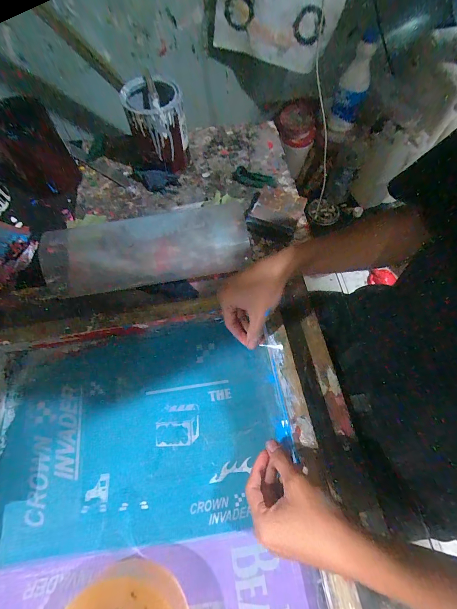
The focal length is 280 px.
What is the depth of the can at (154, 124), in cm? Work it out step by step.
Edges: (149, 75), (165, 170)
Actual span: about 18.9 cm
Span in the image = sqrt((165 - 149)^2 + (170 - 75)^2) = 96 px
Depth = focal length * actual span / span in the image = 280 * 18.9 / 96 = 55.1 cm
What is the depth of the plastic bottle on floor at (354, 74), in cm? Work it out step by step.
Edges: (373, 28), (337, 130)
Actual span: about 28.2 cm
Span in the image = sqrt((373 - 337)^2 + (130 - 28)^2) = 108 px
Depth = focal length * actual span / span in the image = 280 * 28.2 / 108 = 73.1 cm
